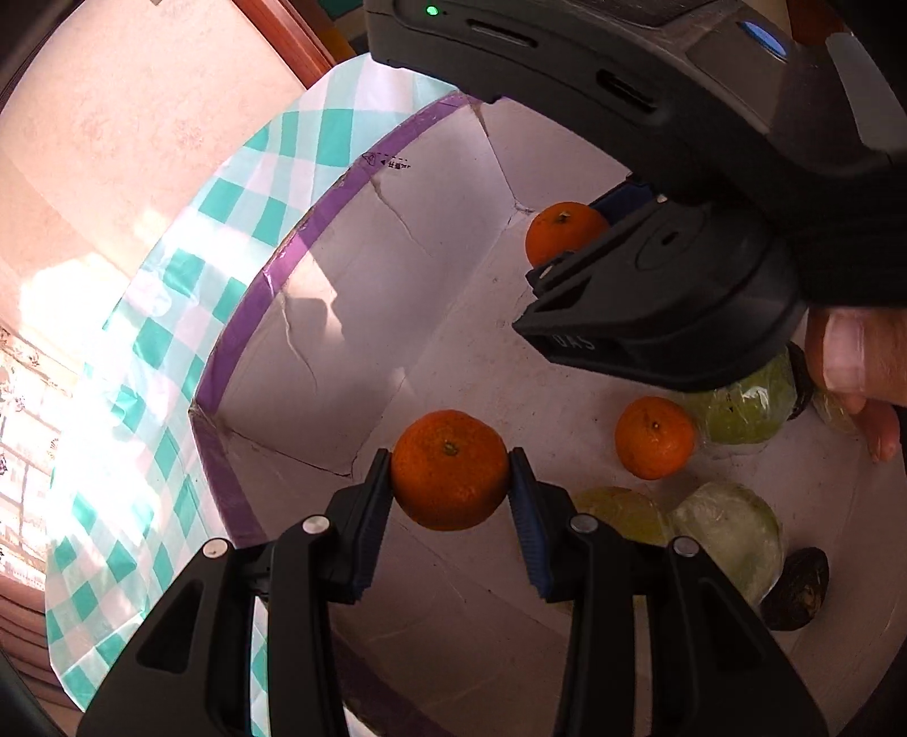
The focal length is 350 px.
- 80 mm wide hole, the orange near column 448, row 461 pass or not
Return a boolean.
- true
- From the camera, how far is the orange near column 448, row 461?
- 102 mm or so.
